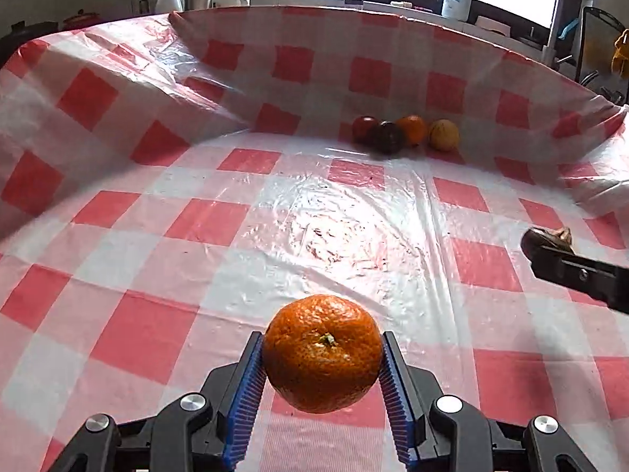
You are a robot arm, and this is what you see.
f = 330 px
I'm wondering whether the small orange fruit at (321, 343) is less wide than 50 mm. (yes/no)
Yes.
Work out how far the small orange fruit at (321, 343) is from the camera's viewpoint.
I'd estimate 99 mm.
What is the depth value of the yellow fruit at (443, 132)?
Around 394 mm.
What's the as-the-crow-flies distance from the yellow fruit at (443, 132) to the small orange fruit at (321, 343)?
389 mm or so.
